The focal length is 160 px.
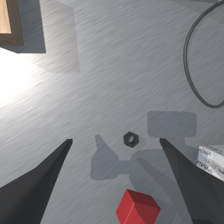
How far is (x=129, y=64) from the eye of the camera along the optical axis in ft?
0.731

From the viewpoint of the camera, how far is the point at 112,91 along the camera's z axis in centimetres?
22.2

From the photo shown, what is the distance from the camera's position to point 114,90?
22.3 cm

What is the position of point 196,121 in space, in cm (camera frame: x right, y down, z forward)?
(14.4, 1.6, 26.6)

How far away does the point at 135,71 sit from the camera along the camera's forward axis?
0.226 m

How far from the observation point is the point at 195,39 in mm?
243

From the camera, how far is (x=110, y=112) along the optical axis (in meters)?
0.226

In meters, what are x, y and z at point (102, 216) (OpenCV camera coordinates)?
(-0.012, 0.159, 0.247)

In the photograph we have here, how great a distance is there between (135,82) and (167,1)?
4.85 inches

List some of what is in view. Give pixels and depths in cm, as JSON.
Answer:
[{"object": "nut", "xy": [133, 141], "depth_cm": 23.7}, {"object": "block", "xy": [137, 209], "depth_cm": 22.1}]

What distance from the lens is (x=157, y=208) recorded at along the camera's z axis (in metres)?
0.230

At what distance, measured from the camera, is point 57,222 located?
9.06 inches
